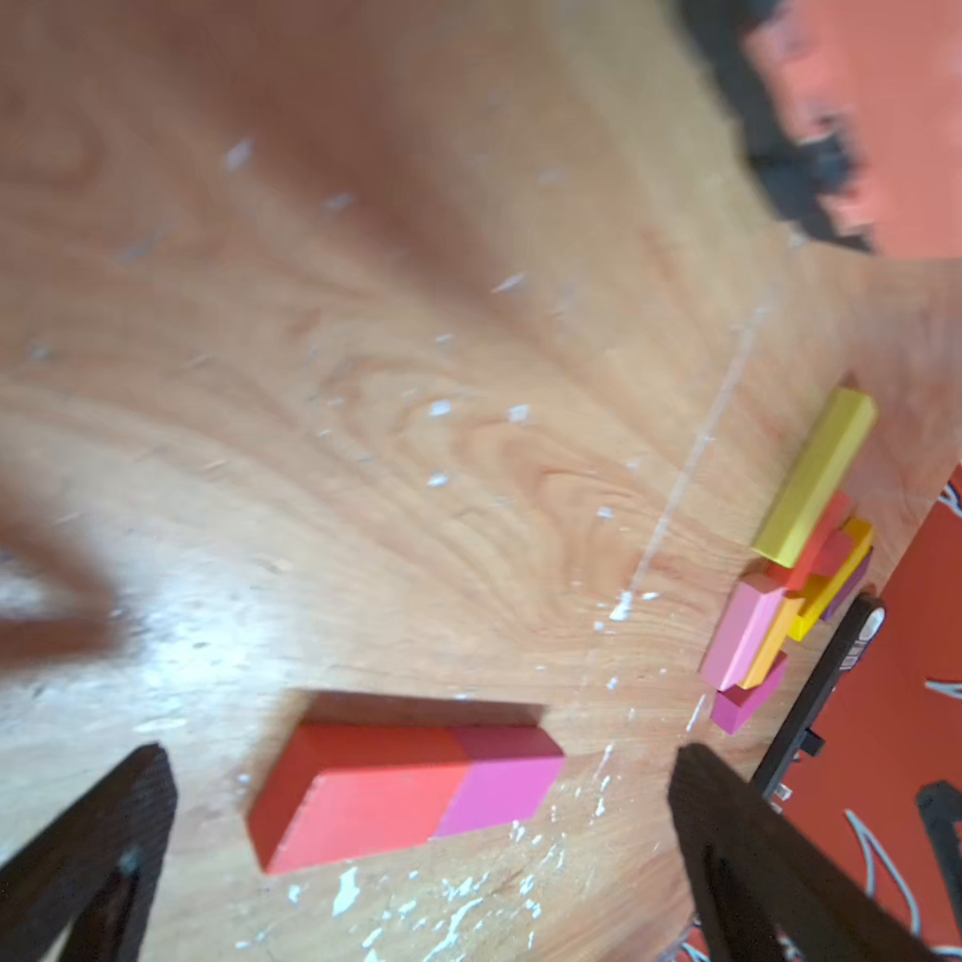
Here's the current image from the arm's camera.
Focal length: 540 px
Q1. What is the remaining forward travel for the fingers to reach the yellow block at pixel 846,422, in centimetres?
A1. 18.7cm

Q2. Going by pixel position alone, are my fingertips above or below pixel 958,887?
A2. above

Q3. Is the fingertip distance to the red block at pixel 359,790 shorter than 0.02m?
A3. no

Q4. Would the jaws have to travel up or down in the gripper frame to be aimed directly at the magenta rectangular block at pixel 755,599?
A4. down

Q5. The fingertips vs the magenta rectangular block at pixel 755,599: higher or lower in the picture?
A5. lower

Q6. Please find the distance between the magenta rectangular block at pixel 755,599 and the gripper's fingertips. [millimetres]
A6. 262mm

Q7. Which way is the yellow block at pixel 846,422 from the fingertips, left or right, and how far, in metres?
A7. 0.213m right

